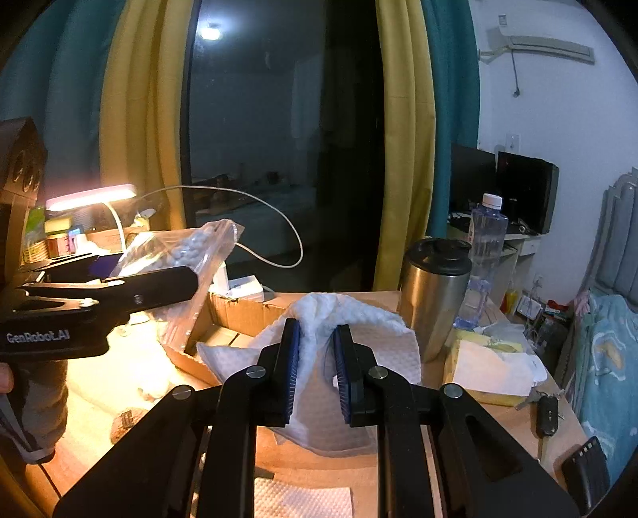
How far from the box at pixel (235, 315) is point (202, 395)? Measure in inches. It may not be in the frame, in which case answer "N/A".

12.2

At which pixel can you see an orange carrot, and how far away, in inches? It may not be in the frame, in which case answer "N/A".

N/A

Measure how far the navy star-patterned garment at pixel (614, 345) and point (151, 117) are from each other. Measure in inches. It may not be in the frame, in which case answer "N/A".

N/A

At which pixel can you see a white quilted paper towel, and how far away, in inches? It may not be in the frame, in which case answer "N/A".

(319, 319), 4.7 inches

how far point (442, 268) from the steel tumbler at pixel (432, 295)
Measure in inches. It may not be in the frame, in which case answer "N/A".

1.4

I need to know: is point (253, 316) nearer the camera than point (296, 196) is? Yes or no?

Yes.

